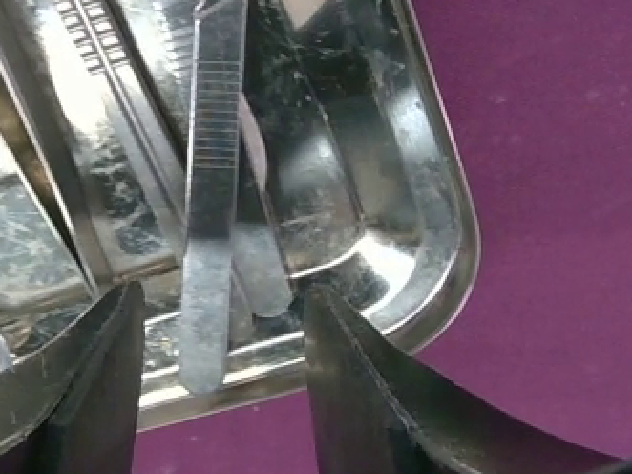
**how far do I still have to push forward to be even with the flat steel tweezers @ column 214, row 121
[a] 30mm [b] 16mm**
a

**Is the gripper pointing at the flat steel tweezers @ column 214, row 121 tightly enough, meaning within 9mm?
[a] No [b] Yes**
a

